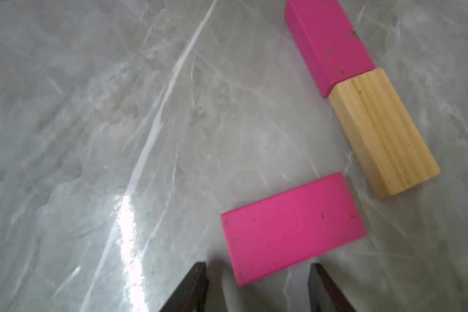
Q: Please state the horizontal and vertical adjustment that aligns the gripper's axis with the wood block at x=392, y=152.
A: Right: 2.6 inches; up: 1.8 inches.
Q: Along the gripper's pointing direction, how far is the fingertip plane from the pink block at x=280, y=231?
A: ~0.2 inches.
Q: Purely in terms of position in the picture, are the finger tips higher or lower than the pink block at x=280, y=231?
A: Lower.
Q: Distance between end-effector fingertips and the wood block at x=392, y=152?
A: ~3.3 inches.
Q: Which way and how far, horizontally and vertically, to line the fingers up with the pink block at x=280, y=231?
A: Right: 0.3 inches; up: 0.8 inches.
